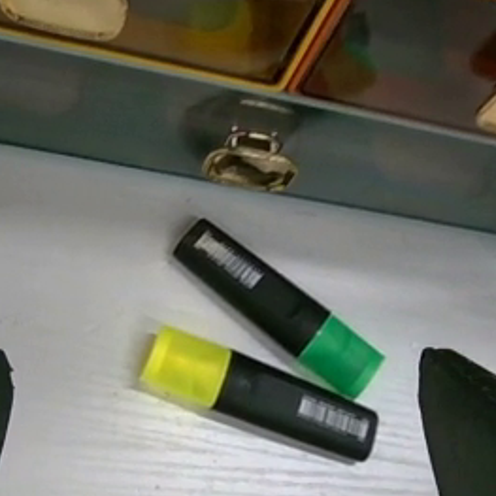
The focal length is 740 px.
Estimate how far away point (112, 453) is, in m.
0.30
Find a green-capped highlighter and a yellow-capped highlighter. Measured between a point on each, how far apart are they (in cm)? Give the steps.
Green-capped highlighter: at (280, 306), depth ≈ 32.8 cm
Yellow-capped highlighter: at (261, 393), depth ≈ 31.1 cm
Gap in the image plane ≈ 3.7 cm
Depth gap = 32.8 - 31.1 = 1.7 cm
Distance = √(gap in the image plane² + depth gap²) = √(3.7² + 1.7²) = 4.1 cm
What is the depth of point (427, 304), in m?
0.36
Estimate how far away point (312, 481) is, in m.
0.32
